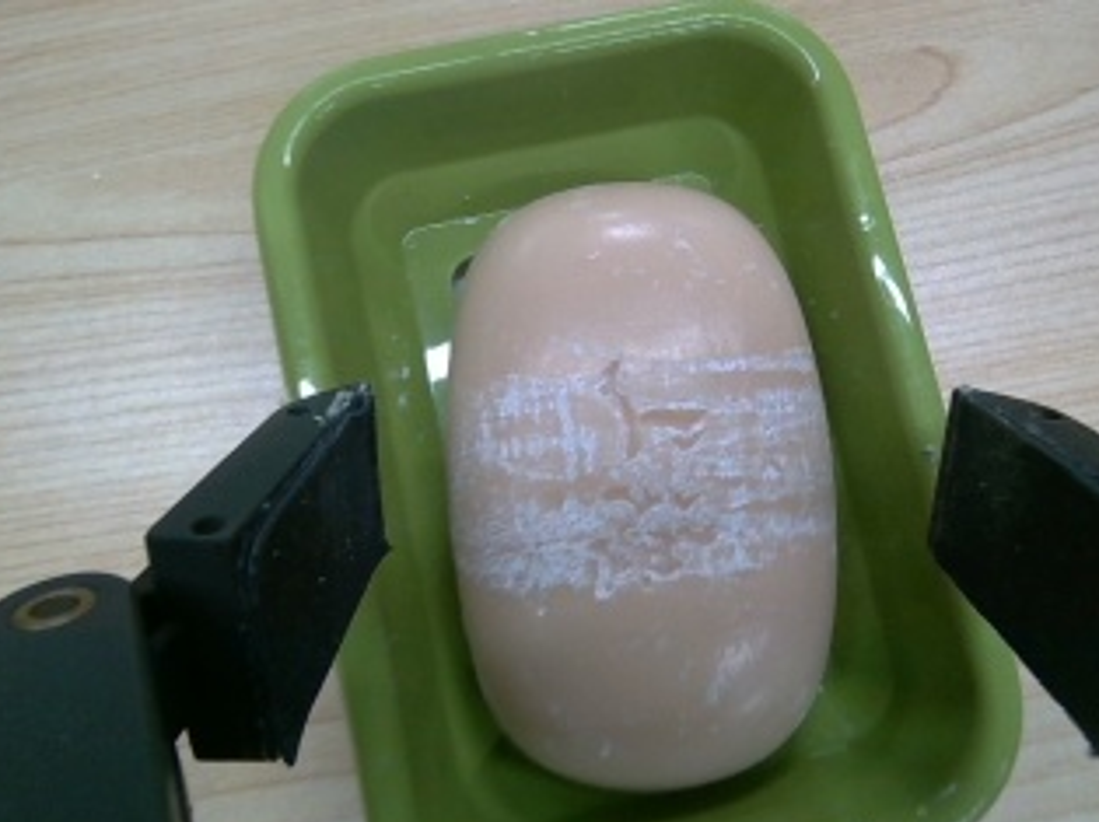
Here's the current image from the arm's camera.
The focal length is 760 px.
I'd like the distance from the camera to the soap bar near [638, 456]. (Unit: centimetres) 10.3 centimetres.
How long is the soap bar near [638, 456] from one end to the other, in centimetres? 8.6 centimetres.
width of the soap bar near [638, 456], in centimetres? 5.4 centimetres.
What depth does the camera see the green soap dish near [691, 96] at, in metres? 0.123 metres.
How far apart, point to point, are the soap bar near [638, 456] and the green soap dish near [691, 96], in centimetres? 6.2 centimetres.
